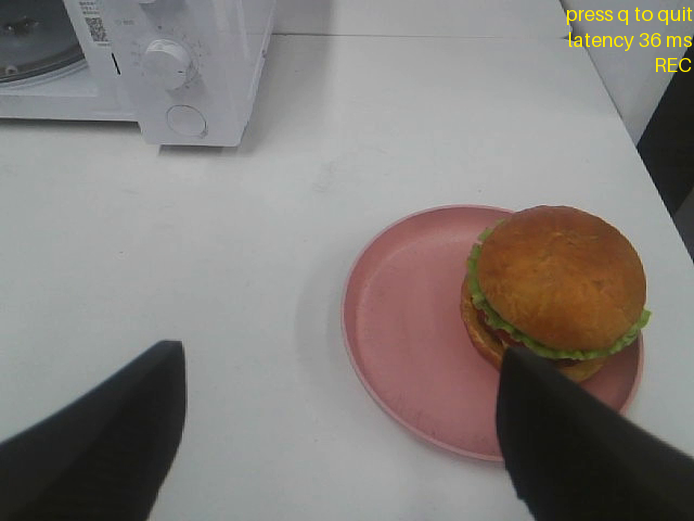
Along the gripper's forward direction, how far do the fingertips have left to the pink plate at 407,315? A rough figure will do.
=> 10 inches.
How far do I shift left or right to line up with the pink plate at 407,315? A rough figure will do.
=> Right 2 inches.
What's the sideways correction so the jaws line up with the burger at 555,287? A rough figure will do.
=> Right 5 inches.
